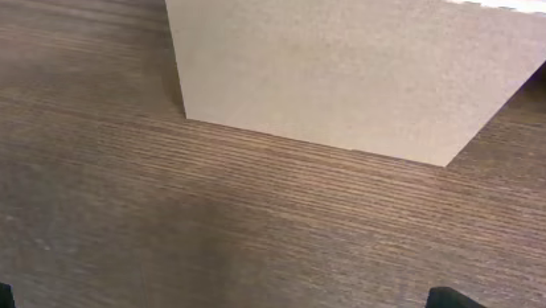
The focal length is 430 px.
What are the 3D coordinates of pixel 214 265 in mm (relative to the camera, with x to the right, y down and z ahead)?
(-26, 50, 191)

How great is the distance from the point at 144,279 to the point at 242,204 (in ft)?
0.18

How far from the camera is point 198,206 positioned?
0.20 m

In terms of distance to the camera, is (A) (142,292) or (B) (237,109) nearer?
(A) (142,292)

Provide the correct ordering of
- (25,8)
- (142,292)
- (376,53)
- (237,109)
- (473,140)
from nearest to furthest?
(376,53)
(142,292)
(237,109)
(473,140)
(25,8)

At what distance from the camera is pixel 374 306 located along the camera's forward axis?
18.8 centimetres

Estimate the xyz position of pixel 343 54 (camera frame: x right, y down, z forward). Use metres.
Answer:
(0.026, -0.037, 0.166)

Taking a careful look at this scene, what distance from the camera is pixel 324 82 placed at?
0.18 m

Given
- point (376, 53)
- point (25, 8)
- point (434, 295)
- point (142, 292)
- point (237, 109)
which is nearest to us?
point (434, 295)

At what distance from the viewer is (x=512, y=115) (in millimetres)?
241

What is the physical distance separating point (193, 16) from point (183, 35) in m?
0.01

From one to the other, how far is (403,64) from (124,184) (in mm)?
138

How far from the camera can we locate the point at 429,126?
19.5cm

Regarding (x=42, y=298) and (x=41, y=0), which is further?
(x=41, y=0)

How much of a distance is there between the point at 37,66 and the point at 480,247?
252 millimetres

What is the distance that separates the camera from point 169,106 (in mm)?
231

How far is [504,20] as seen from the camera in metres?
0.14

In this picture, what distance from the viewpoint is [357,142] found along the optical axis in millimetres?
217

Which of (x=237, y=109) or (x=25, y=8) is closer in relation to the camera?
(x=237, y=109)

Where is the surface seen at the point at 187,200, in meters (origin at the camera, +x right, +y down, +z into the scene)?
(-0.042, 0.022, 0.205)

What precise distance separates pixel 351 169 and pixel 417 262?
5.1 centimetres

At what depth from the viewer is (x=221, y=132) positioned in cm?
22.5

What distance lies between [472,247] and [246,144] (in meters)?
0.11
